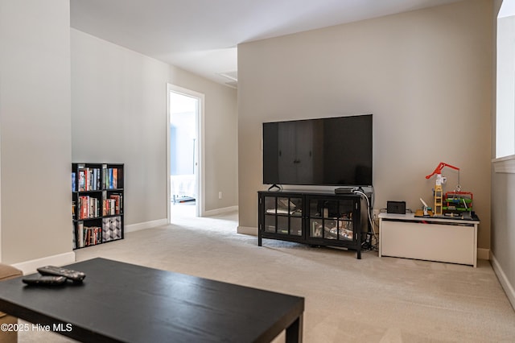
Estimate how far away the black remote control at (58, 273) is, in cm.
142.5
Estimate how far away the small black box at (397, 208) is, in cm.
326.6
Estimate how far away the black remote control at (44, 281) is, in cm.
134.1
